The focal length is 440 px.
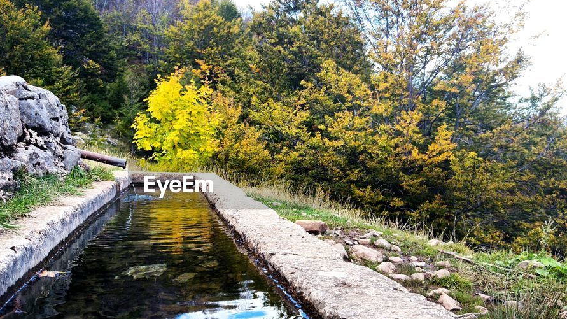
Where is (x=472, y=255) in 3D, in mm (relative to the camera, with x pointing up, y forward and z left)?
(-1168, 5424, -2271)

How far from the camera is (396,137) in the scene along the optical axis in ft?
46.7

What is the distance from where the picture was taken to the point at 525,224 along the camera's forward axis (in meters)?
14.8

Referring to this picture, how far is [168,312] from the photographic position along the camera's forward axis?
9.42 ft

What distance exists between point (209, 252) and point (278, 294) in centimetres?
146

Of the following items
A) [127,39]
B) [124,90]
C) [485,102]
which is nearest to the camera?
[485,102]

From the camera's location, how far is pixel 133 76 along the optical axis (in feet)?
97.3

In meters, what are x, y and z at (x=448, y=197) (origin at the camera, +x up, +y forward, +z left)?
(-1.26, 14.57, -5.30)

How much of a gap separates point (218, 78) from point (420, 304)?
27088 mm

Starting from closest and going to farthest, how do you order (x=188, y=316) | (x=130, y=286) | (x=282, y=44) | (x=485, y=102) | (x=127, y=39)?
(x=188, y=316), (x=130, y=286), (x=485, y=102), (x=282, y=44), (x=127, y=39)

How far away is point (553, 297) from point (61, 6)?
107 feet

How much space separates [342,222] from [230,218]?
180 centimetres

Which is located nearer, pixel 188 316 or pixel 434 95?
pixel 188 316

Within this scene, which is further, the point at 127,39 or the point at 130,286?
the point at 127,39

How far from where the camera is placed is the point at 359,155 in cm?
1496

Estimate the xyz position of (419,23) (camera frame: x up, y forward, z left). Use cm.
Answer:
(436, 1474, -434)

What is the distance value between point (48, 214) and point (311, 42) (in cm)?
1800

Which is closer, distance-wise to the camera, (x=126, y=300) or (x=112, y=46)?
(x=126, y=300)

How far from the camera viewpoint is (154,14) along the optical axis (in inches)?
1699

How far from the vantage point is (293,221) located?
263 inches

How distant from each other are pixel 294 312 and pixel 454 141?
1404cm

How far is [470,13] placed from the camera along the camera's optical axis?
1502 centimetres

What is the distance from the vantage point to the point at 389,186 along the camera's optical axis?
49.9 feet
